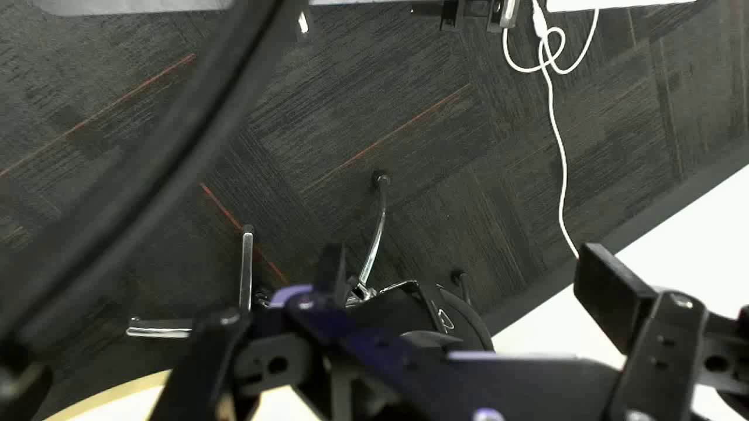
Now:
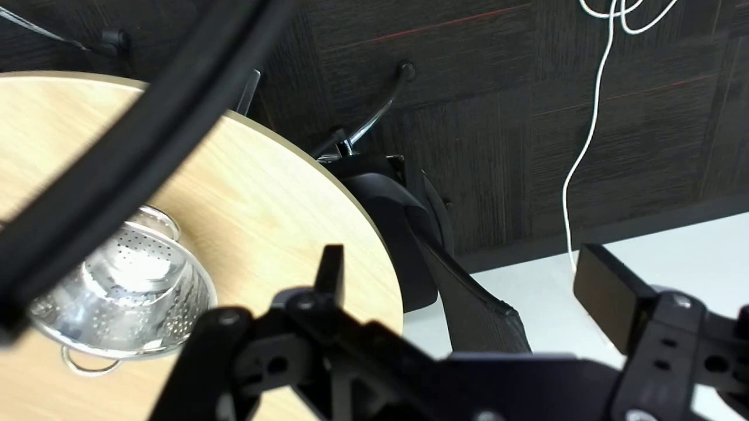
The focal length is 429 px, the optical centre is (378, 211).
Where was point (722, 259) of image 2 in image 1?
[728, 232]
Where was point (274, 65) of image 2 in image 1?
[261, 219]
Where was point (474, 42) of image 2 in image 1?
[432, 132]
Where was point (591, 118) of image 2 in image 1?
[560, 152]
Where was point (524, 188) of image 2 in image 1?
[523, 232]
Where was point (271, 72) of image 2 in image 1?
[261, 227]
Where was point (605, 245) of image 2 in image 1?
[617, 253]
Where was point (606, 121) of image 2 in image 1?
[574, 149]
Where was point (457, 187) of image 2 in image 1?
[463, 255]
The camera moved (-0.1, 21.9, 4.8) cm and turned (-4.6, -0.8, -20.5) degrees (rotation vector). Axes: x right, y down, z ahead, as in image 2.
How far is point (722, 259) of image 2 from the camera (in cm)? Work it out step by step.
Same point in image 1: (728, 232)
Lens distortion: small
With the camera's turn undone = (728, 232) rotated by (4.6, 0.8, 20.5) degrees = (710, 320)
Disparity in y = 320 - 259 = 61 px
Pixels from centre = 320 - 211 = 109 px
Depth = (focal length · move down - pixels from centre · move ahead) / disparity = (429 · 21.9 - 109 · 4.8) / 61 = (9395.1 - 523.2) / 61 = 8871.9 / 61 = 145.4 cm
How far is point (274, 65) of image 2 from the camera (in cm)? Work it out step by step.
Same point in image 1: (261, 219)
Lens distortion: small
With the camera's turn undone = (261, 219) rotated by (4.6, 0.8, 20.5) degrees = (277, 145)
Disparity in y = 145 - 65 = 80 px
Pixels from centre = 145 - 211 = -66 px
Depth = (focal length · move down - pixels from centre · move ahead) / disparity = (429 · 21.9 - (-66) · 4.8) / 80 = (9395.1 - (-316.8)) / 80 = 9711.9 / 80 = 121.4 cm
